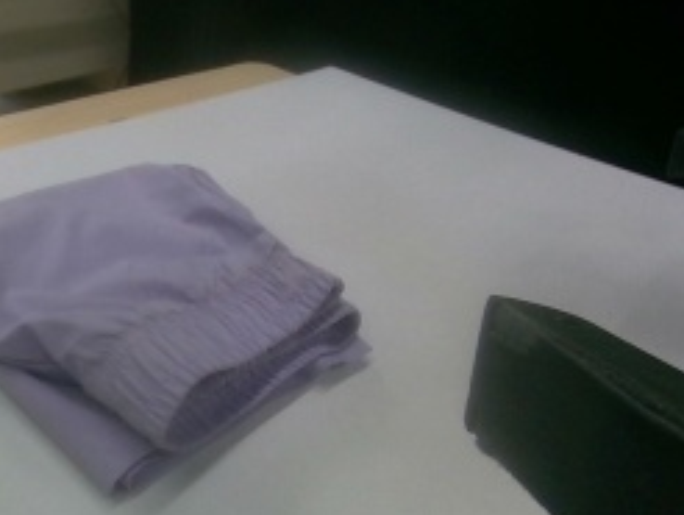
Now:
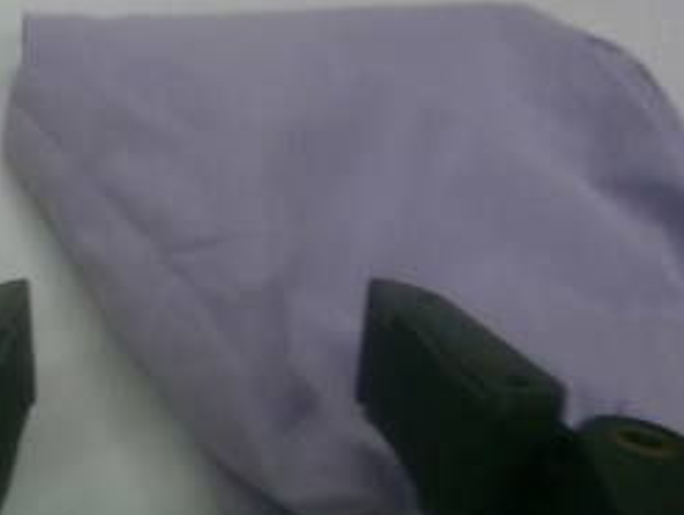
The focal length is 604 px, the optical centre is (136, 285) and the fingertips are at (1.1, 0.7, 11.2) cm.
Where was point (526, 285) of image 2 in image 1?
[141, 262]
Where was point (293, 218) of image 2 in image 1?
[6, 257]
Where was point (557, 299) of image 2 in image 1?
[158, 264]
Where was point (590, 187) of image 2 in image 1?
[177, 222]
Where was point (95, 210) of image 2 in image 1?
out of view
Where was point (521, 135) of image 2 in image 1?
[138, 211]
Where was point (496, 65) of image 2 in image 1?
[126, 189]
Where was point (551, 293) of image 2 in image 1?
[155, 263]
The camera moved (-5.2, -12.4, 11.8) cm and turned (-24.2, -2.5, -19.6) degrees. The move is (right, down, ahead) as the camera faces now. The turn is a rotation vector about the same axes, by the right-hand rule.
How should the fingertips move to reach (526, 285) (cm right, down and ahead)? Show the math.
Same point in image 1: (141, 262)
Lens distortion: small
Without the rotation = (141, 262) rotated by (24.2, 2.5, 19.6) degrees = (225, -1)
Shift in x = 225 − 526 = -301 px
Pixels from centre = 225 − 136 = 89 px
Depth = (focal length × move right − pixels from centre × move ahead) ÷ shift = (604 × (-5.2) − 89 × 11.8) ÷ (-301) = (-3140.8 − 1050.2) ÷ (-301) = -4191 ÷ (-301) = 13.9 cm
Right of the camera = (x − centre x) × depth ÷ focal length = (526 − 136) × 13.9 ÷ 604 = 9.0 cm
Down from the camera = (y − centre y) × depth ÷ focal length = (285 − 285) × 13.9 ÷ 604 = 0.0 cm
Offset = (right, down, depth) − fingertips = (9.0, 0.0, 13.9) − (1.1, 0.7, 11.2) = (7.9, -0.7, 2.7) cm
Is that point where the fingertips would close? no
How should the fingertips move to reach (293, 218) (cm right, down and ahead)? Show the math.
Same point in image 1: (6, 257)
Lens distortion: small
Without the rotation = (6, 257) rotated by (24.2, 2.5, 19.6) degrees = (84, -60)
Shift in y = -60 − 218 = -278 px
Pixels from centre = -60 − 285 = -345 px
Depth = (focal length × move down − pixels from centre × move ahead) ÷ shift = (604 × (-12.4) − (-345) × 11.8) ÷ (-278) = (-7489.6 − (-4071)) ÷ (-278) = -3418.6 ÷ (-278) = 12.3 cm
Right of the camera = (x − centre x) × depth ÷ focal length = (293 − 136) × 12.3 ÷ 604 = 3.2 cm
Down from the camera = (y − centre y) × depth ÷ focal length = (218 − 285) × 12.3 ÷ 604 = -1.4 cm
Offset = (right, down, depth) − fingertips = (3.2, -1.4, 12.3) − (1.1, 0.7, 11.2) = (2.1, -2.1, 1.1) cm
Is that point where the fingertips would close? no
